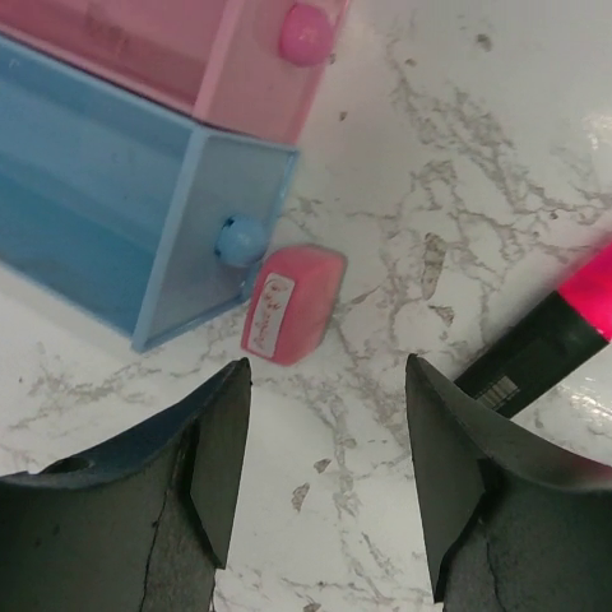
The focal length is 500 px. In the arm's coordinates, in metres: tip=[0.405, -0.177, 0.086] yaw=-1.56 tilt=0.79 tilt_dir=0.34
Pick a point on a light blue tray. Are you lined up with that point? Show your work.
Light blue tray: at (100, 191)
Spot straight below the gripper: (380, 328)
Error right in the image ≈ -0.135 m
Error up in the image ≈ 0.061 m
Image right, in the arm's axes = (cos(yaw), sin(yaw)) = (cos(-1.56), sin(-1.56)) = (0.011, -1.000)
Image up, in the arm's axes = (-sin(yaw), cos(yaw)) = (1.000, 0.011)
Move = error right × image right + error up × image up = -0.135 × (0.011, -1.000) + 0.061 × (1.000, 0.011) = (0.060, 0.136) m
Target = tip + move = (0.405, -0.177) + (0.060, 0.136) = (0.465, -0.041) m
Distance to move = √(0.060² + 0.136²) = 0.149 m
Lined up (within 0.02 m)? 0.149 ≥ 0.02, so no
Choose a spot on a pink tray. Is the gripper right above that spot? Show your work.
Pink tray: at (239, 64)
Spot straight below the gripper: (380, 328)
Error right in the image ≈ -0.027 m
Error up in the image ≈ 0.090 m
Image right, in the arm's axes = (cos(yaw), sin(yaw)) = (cos(-1.56), sin(-1.56)) = (0.011, -1.000)
Image up, in the arm's axes = (-sin(yaw), cos(yaw)) = (1.000, 0.011)
Move = error right × image right + error up × image up = -0.027 × (0.011, -1.000) + 0.090 × (1.000, 0.011) = (0.090, 0.028) m
Target = tip + move = (0.405, -0.177) + (0.090, 0.028) = (0.495, -0.149) m
Distance to move = √(0.090² + 0.028²) = 0.094 m
Lined up (within 0.02 m)? 0.094 ≥ 0.02, so no
